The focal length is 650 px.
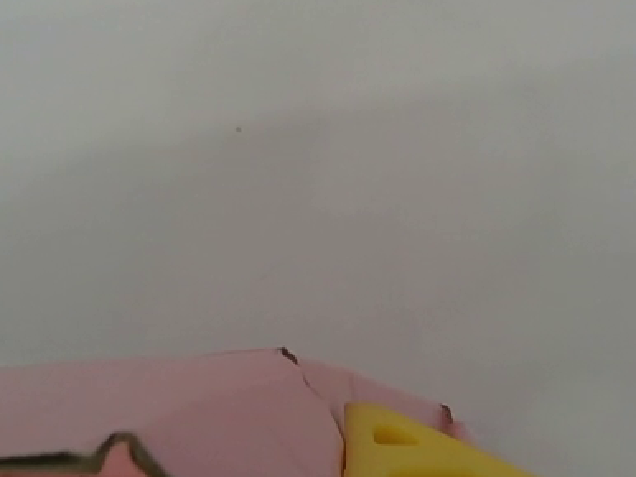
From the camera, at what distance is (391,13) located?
0.28 metres

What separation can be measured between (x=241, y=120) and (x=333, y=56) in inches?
1.99

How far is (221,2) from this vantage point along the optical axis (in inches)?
12.85

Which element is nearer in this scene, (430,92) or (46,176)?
(430,92)

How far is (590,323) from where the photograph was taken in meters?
0.20

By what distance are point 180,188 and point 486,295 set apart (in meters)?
0.14

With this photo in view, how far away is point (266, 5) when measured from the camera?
0.31m

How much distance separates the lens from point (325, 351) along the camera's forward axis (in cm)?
23.0

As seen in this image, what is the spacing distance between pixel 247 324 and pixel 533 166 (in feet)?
0.40

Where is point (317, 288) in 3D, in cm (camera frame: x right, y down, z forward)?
(0.0, 1.8, 24.1)

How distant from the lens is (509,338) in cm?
21.0

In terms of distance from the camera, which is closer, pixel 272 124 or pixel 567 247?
pixel 567 247

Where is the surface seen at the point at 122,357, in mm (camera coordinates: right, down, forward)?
(-76, 46, 256)

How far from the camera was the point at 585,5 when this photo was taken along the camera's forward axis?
251 mm

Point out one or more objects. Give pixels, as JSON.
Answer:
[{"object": "folded pink panel", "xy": [50, 423]}]

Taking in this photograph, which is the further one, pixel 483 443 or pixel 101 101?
pixel 101 101

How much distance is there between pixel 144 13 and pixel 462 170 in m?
0.20

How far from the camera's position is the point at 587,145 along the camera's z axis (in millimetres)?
227
